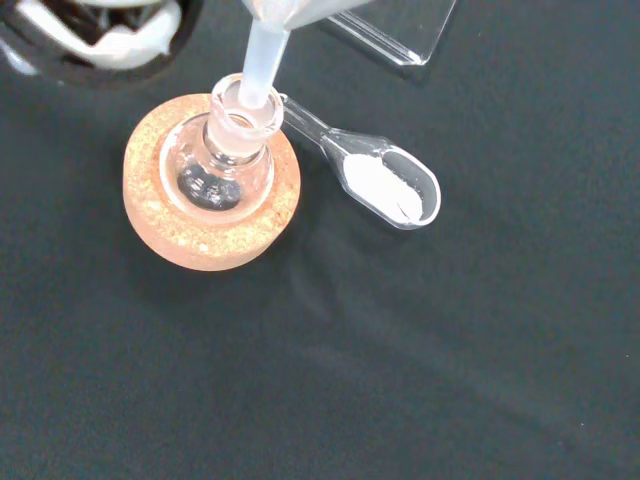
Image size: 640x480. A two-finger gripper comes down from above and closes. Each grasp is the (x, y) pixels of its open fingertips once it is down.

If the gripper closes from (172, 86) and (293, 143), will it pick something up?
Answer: Yes

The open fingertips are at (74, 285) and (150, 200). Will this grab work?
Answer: No

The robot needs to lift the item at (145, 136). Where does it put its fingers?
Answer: [[204, 54], [299, 101]]

